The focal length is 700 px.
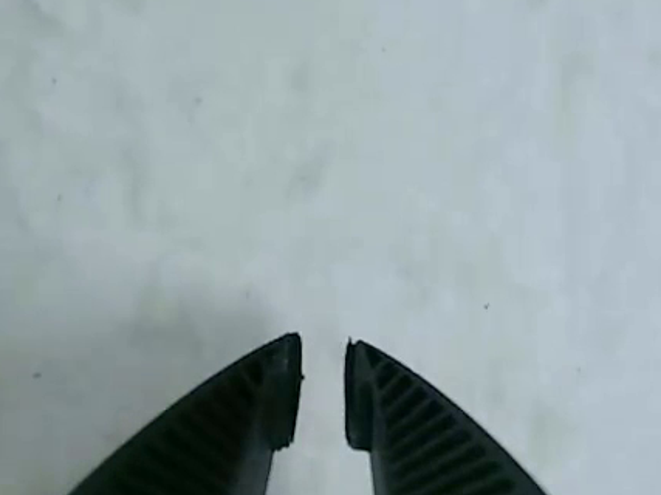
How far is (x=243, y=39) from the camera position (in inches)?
6.87

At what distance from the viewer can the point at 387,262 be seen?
0.165 metres

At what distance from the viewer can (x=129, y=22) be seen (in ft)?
0.560

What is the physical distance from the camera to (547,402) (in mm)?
162

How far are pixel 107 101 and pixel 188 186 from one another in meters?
0.027

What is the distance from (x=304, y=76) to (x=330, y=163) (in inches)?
0.91

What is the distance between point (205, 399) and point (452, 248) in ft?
0.254

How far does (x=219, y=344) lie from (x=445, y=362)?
2.05 inches

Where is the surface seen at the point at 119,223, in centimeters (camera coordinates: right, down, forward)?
(-4.7, -0.5, 15.7)

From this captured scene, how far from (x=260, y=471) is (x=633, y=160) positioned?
13.1cm

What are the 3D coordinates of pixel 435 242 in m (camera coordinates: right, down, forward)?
(0.026, -0.001, 0.168)

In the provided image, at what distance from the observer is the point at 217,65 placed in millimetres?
171

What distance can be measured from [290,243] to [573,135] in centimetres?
8.1

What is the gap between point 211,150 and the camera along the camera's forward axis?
0.165 m

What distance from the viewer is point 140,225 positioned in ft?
0.517

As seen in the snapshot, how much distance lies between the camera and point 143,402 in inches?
5.81

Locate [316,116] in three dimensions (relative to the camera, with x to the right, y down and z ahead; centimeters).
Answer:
(-0.3, -3.2, 17.2)

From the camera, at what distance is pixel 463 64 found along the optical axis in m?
0.183
